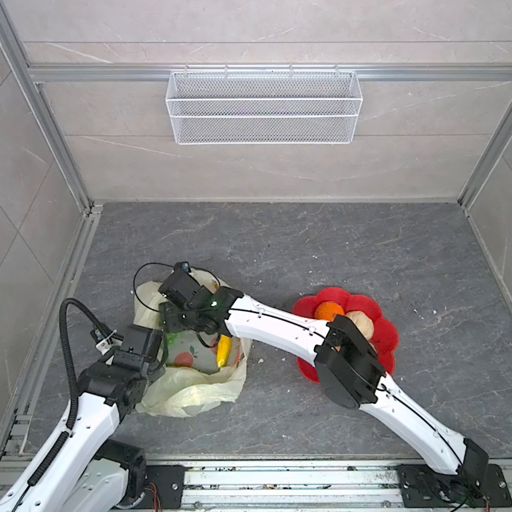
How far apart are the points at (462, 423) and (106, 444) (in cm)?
70.2
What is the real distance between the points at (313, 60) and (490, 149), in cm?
56.7
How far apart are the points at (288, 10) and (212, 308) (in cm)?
63.1
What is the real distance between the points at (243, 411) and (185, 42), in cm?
81.2
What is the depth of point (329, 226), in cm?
117.8
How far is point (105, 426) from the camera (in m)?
0.53
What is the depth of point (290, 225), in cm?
117.7
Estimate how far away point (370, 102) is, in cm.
100.5
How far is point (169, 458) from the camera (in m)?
0.80
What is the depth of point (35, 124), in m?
1.00
